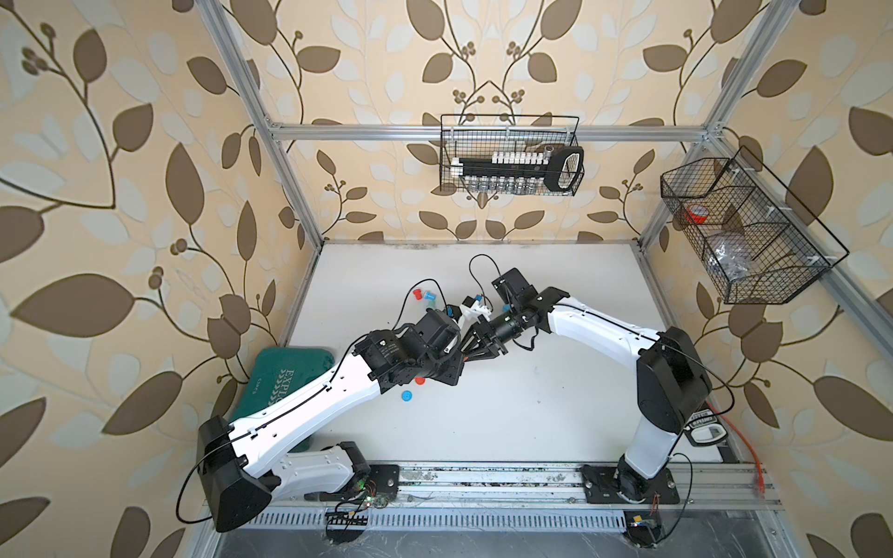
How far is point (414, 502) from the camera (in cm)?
73.2
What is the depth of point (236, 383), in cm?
84.3
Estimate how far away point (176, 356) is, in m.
0.658
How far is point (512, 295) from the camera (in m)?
0.713
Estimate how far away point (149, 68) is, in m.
0.605
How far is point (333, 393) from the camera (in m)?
0.458
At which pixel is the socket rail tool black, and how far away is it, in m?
(558, 167), 0.846 m
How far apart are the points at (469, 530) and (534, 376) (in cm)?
37.7
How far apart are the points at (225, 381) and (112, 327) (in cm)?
30.9
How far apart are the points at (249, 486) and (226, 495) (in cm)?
2.2
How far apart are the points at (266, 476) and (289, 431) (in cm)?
6.6
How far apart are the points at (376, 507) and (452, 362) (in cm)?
37.5
